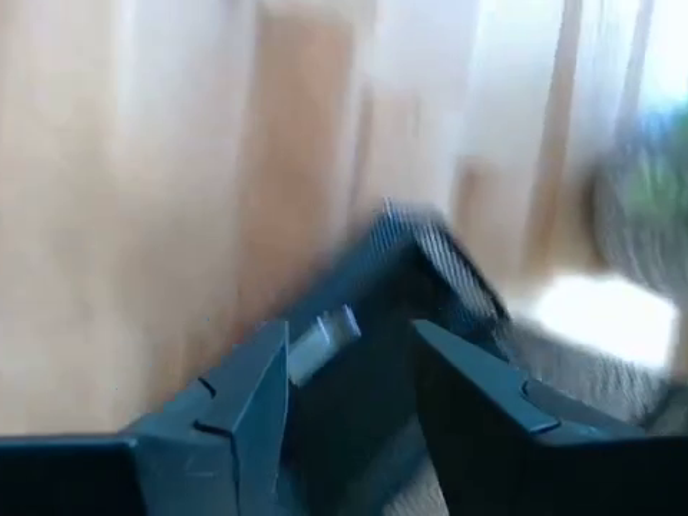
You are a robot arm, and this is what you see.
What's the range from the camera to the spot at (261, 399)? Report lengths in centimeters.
7.1 cm
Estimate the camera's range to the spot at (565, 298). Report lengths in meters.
0.241 m
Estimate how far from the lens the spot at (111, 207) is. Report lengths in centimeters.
15.3 cm
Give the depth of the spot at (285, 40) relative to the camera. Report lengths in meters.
0.169 m
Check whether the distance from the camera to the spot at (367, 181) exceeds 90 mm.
Yes
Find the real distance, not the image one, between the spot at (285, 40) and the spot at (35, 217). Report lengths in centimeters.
10.6 cm
